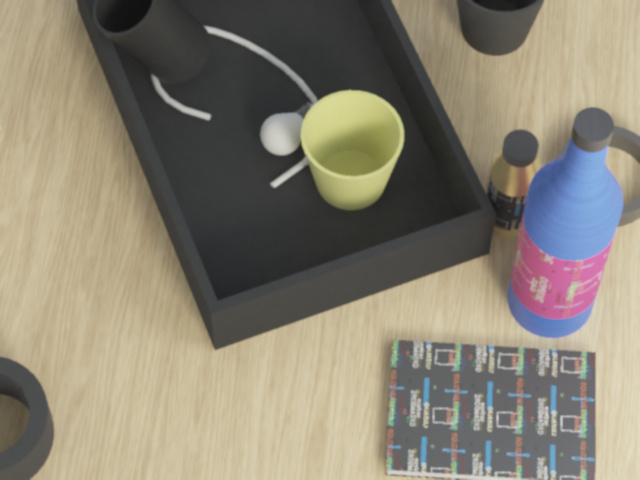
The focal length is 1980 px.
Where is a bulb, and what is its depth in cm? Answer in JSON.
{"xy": [284, 131], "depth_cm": 177.5}
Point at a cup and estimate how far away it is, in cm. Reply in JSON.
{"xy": [351, 147], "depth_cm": 179.9}
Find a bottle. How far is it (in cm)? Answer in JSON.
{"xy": [512, 180], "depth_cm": 168.3}
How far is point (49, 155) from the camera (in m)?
1.81
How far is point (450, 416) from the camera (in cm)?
167.6
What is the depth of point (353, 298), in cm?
173.4
